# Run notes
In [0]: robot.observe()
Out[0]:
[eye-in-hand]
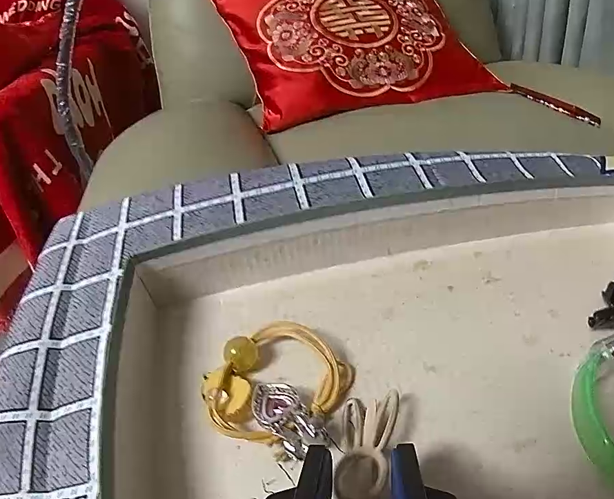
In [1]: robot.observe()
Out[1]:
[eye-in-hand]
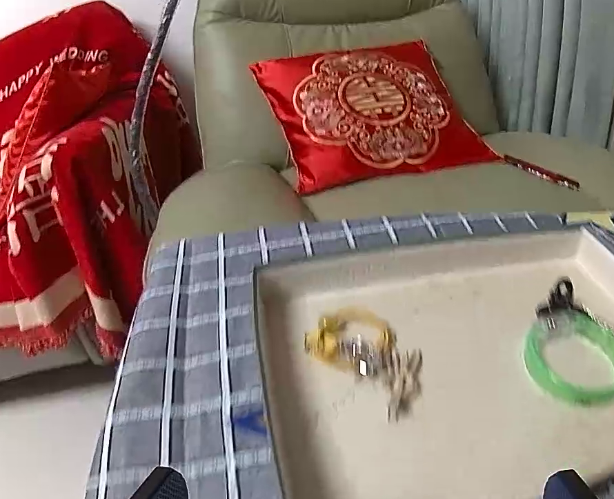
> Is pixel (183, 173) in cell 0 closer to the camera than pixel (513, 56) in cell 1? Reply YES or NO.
YES
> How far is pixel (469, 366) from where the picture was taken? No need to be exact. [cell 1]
24 centimetres
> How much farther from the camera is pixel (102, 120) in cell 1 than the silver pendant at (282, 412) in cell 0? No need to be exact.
71 centimetres
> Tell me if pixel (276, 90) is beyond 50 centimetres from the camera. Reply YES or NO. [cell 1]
YES
